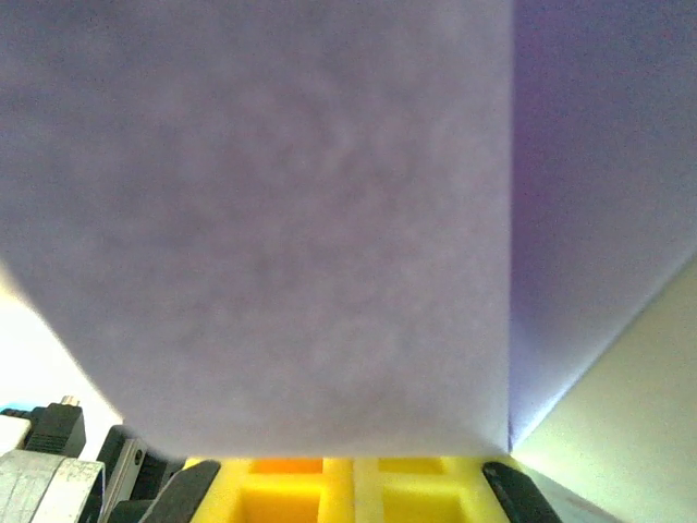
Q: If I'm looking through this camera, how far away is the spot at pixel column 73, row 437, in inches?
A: Approximately 4.7 in.
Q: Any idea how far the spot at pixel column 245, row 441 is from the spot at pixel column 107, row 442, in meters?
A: Approximately 0.145 m.
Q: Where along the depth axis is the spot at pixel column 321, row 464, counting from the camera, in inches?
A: Approximately 2.5 in.
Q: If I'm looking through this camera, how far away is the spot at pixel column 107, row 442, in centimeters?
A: Approximately 17.4 cm.
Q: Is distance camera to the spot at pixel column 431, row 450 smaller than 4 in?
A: Yes.
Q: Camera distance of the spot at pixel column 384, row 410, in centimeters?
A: Approximately 6.2 cm.
